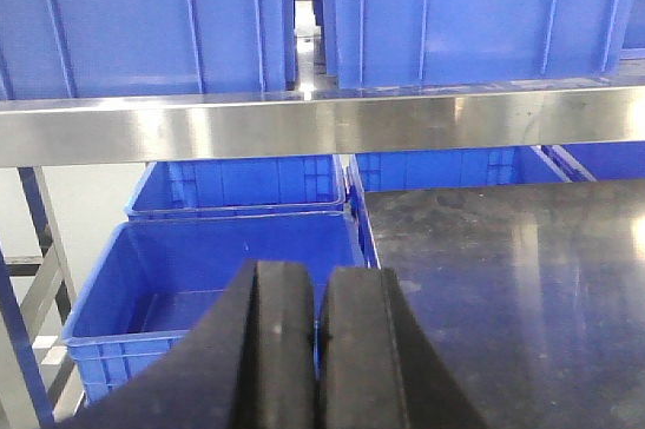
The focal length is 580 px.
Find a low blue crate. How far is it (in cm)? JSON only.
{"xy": [160, 272], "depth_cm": 108.6}
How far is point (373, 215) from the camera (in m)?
0.575
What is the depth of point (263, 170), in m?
1.354
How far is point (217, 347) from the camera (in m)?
0.083
